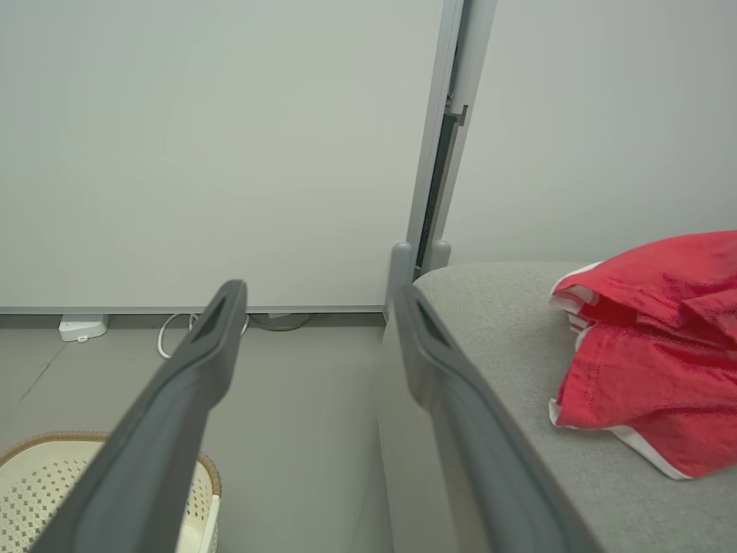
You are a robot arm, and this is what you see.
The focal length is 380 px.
deeper object, point (428, 186) vs point (699, 375) ... point (428, 186)
front-most of point (148, 149), point (250, 378) ... point (148, 149)
point (370, 220) distance from point (309, 77) ... 272 mm
point (370, 220) camera distance ... 729 mm
point (309, 77) distance from lens ... 576 mm
point (256, 173) depth (from camera) ... 645 mm
point (699, 375) → point (428, 186) length ... 525 mm
